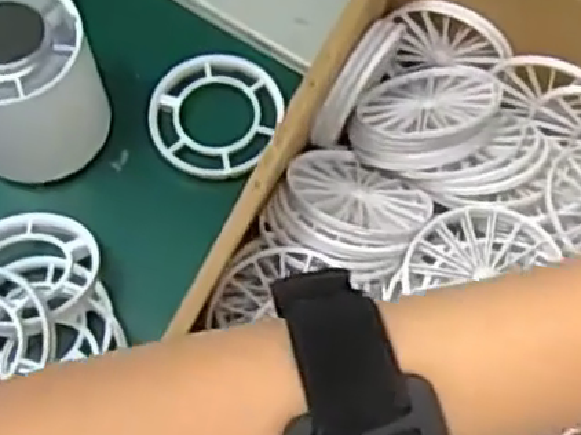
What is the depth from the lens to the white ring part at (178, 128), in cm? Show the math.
Opposite edges: (147, 113), (285, 113)
Actual size across the view ~ 5.4 cm
Size in the image = 285 - 147 = 138 px
Focal length ~ 950 px
Depth = focal length * actual size / size in the image = 950 * 5.4 / 138 = 37.2 cm
